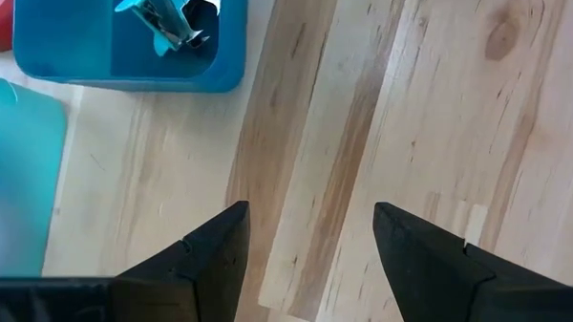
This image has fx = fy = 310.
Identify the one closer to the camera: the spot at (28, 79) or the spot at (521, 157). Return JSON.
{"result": "spot at (521, 157)"}
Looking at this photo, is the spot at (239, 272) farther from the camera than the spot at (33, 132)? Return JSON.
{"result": false}
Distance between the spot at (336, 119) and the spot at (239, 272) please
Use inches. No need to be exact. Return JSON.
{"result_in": 6}
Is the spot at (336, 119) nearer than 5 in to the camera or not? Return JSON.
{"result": false}
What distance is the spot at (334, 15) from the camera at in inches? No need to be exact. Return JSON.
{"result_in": 9}
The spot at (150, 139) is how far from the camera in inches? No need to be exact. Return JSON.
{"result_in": 9}
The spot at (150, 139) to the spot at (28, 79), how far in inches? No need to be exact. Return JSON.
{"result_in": 5}
